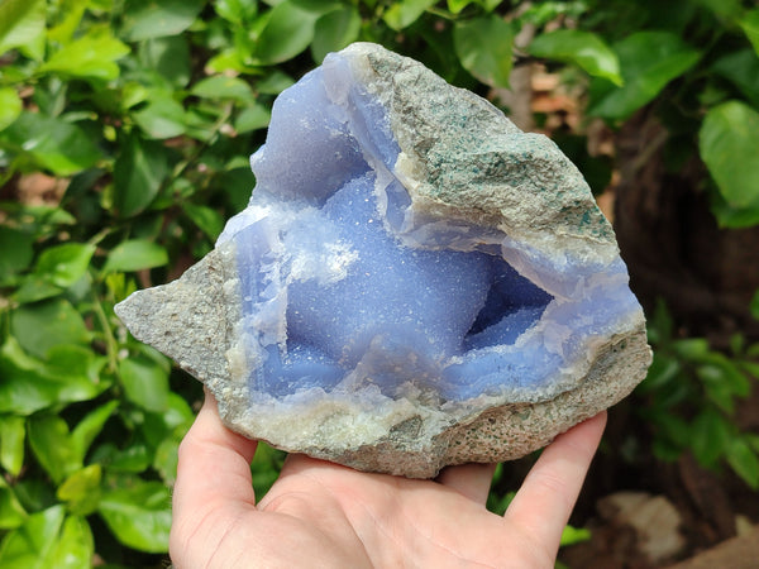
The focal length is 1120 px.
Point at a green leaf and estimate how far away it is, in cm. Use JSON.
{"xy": [644, 71], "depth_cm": 59.1}
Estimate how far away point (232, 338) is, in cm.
53.0
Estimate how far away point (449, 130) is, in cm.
50.7
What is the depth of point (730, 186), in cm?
57.1
